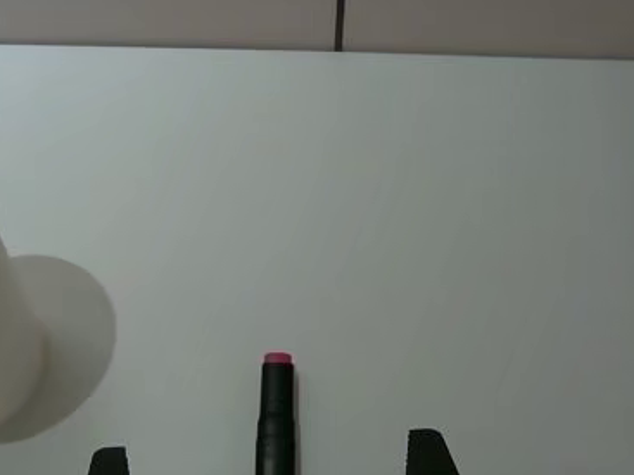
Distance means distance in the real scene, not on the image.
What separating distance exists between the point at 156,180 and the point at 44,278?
8.0 cm

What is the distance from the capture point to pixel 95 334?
31.3 centimetres

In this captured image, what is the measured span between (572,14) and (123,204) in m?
0.270

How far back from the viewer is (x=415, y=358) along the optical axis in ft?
1.026

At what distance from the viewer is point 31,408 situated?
0.942 feet

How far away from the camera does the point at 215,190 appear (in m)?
0.363

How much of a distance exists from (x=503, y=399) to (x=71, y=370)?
19.4 cm

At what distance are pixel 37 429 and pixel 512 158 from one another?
27.8cm

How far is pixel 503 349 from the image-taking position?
12.48 inches

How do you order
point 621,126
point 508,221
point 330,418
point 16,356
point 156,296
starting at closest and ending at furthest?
point 16,356
point 330,418
point 156,296
point 508,221
point 621,126

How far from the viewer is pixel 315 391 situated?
0.302 meters

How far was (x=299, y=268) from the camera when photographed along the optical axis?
0.338 metres

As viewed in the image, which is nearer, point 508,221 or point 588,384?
point 588,384

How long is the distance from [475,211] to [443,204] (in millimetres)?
17

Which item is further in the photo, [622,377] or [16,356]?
[622,377]

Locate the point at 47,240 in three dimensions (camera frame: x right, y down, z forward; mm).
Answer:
(-140, 2, 342)

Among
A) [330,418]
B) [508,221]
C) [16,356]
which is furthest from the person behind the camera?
[508,221]

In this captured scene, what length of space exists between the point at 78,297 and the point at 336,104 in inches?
7.25

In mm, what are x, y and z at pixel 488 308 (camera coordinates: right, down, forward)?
(80, 34, 329)

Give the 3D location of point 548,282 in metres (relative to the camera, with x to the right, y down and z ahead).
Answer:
(0.110, 0.022, 0.338)

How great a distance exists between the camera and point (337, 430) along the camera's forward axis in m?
0.292

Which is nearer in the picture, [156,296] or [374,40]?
[156,296]

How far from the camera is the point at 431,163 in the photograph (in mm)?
379
